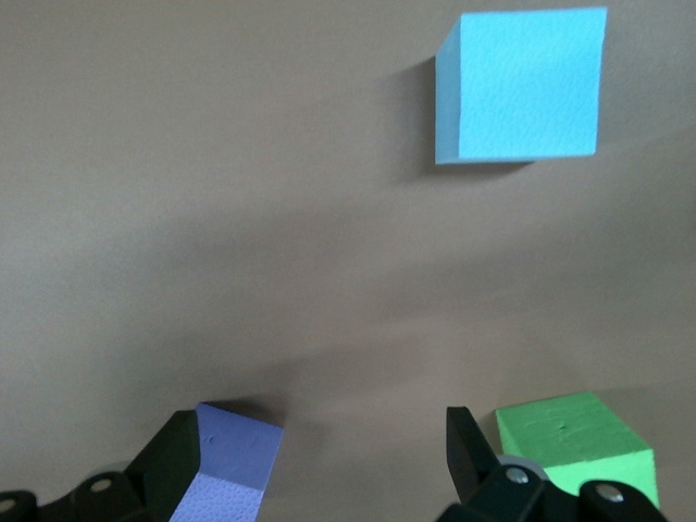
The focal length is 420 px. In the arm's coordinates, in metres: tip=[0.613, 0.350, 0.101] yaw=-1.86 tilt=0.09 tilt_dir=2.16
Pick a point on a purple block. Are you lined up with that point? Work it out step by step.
Purple block: pixel (235, 456)
Where the gripper would land: (341, 327)
Gap right in the image ~ -0.060 m
Gap up in the image ~ -0.067 m
Image right, in the arm's axes = (cos(yaw), sin(yaw)) = (cos(-1.86), sin(-1.86)) = (-0.285, -0.958)
Image up, in the arm's axes = (-sin(yaw), cos(yaw)) = (0.958, -0.285)
Move = gap right * image right + gap up * image up = -0.060 * (-0.285, -0.958) + (-0.067) * (0.958, -0.285) = (-0.047, 0.077) m
New position = tip + move = (0.613, 0.350) + (-0.047, 0.077) = (0.566, 0.427) m
Distance to move = sqrt((-0.047)**2 + 0.077**2) = 0.090 m
Lined up (within 0.02 m)? 0.090 >= 0.02, so no
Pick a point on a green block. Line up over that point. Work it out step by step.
Green block: pixel (576, 439)
Where the gripper would land: (341, 327)
Gap right in the image ~ 0.135 m
Gap up in the image ~ -0.055 m
Image right, in the arm's axes = (cos(yaw), sin(yaw)) = (cos(-1.86), sin(-1.86)) = (-0.285, -0.958)
Image up, in the arm's axes = (-sin(yaw), cos(yaw)) = (0.958, -0.285)
Move = gap right * image right + gap up * image up = 0.135 * (-0.285, -0.958) + (-0.055) * (0.958, -0.285) = (-0.091, -0.114) m
New position = tip + move = (0.613, 0.350) + (-0.091, -0.114) = (0.522, 0.236) m
Distance to move = sqrt((-0.091)**2 + (-0.114)**2) = 0.146 m
Lined up to begin with (within 0.02 m)? 0.146 >= 0.02, so no
